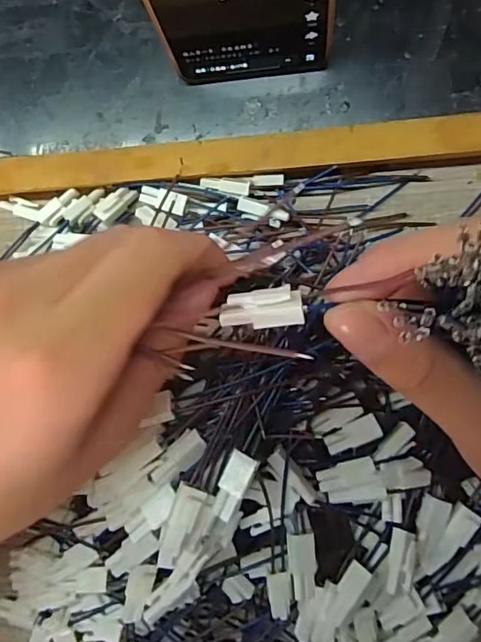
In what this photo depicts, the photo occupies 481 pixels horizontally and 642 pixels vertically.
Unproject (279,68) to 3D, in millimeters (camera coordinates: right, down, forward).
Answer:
(20, -131, 246)

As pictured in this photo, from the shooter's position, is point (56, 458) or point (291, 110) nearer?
point (56, 458)

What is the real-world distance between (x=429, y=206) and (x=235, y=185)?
9.9 centimetres

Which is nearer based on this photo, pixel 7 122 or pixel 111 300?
pixel 111 300

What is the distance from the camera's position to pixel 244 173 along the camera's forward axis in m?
0.244

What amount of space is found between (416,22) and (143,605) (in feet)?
1.003

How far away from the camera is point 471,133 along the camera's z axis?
0.227 m

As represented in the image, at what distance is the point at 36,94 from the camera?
27.2 cm

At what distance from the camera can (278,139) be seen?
238 millimetres

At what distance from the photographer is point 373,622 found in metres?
0.260

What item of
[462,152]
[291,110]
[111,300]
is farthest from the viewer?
[291,110]

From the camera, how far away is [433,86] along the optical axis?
0.247 metres

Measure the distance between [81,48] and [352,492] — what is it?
269 mm

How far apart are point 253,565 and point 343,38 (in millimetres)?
264

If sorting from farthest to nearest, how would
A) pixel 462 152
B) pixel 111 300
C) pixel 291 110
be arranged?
pixel 291 110 → pixel 462 152 → pixel 111 300

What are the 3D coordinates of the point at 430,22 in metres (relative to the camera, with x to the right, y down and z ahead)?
(0.097, -0.152, 0.242)

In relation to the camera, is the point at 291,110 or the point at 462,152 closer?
the point at 462,152

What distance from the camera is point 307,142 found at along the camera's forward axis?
0.778ft

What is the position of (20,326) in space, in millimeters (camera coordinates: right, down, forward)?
(-61, 1, 138)

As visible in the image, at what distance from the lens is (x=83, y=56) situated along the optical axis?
0.265m

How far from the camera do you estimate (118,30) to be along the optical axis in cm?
26.1

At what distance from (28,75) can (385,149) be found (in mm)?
204

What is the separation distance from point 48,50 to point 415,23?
0.202 meters
